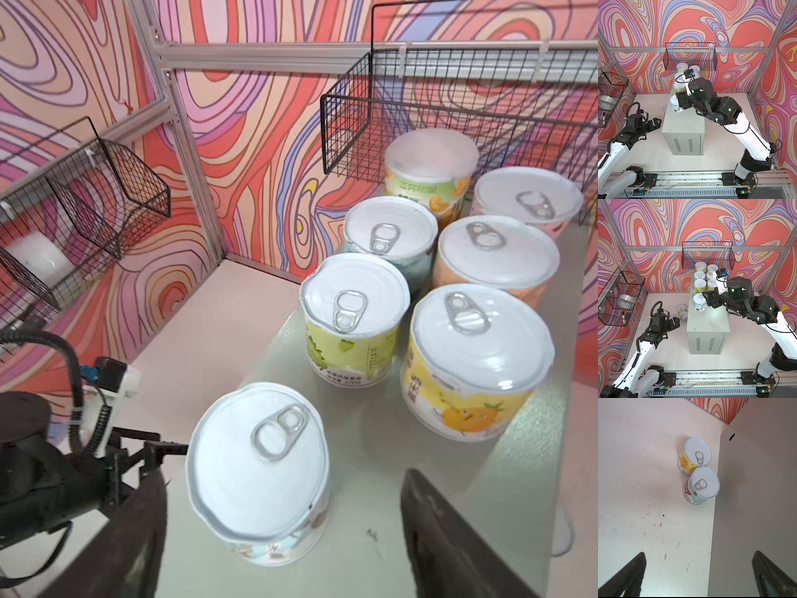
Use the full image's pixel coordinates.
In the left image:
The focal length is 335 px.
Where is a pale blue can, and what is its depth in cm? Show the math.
Location: (259, 466)
Edges: (187, 474), (329, 474)
Size in the image = 329 - 187 = 142 px
Actual size ≈ 7.2 cm
Distance = focal length * actual size / size in the image = 335 * 7.2 / 142 = 17.0 cm
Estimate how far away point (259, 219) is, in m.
0.83
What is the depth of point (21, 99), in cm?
50.9
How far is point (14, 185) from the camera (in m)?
0.52
